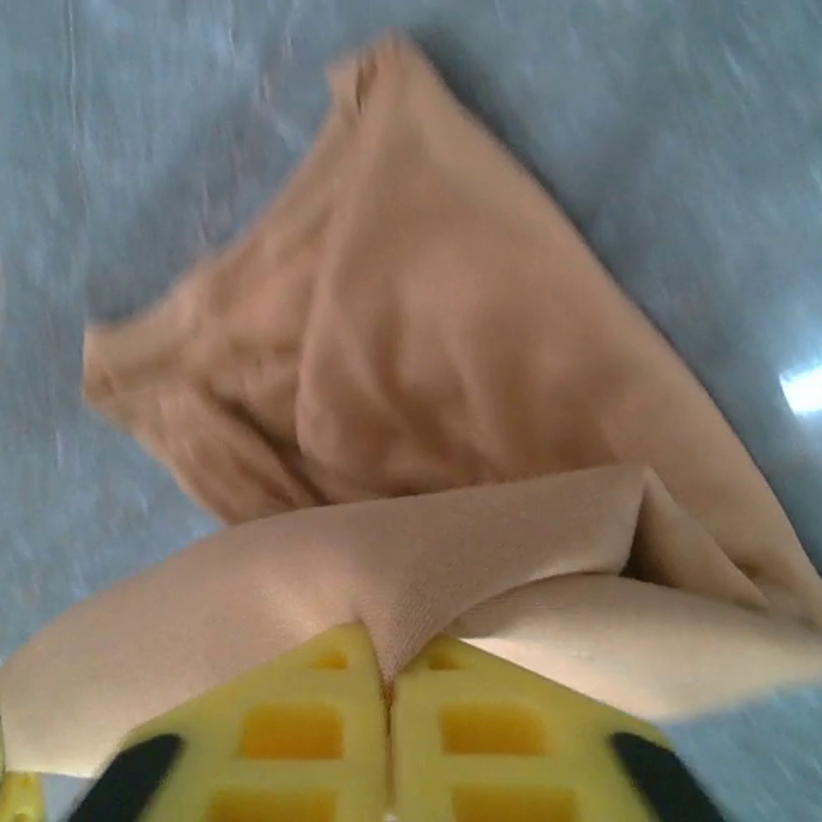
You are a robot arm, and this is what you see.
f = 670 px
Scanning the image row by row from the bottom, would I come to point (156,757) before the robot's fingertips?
Yes.

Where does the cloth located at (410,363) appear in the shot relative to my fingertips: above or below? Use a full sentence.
The cloth located at (410,363) appears above the fingertips in the shot.

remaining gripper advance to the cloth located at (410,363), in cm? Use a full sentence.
Looking down the gripper's axis, the fingertips are behind the cloth located at (410,363) by 11.6cm.

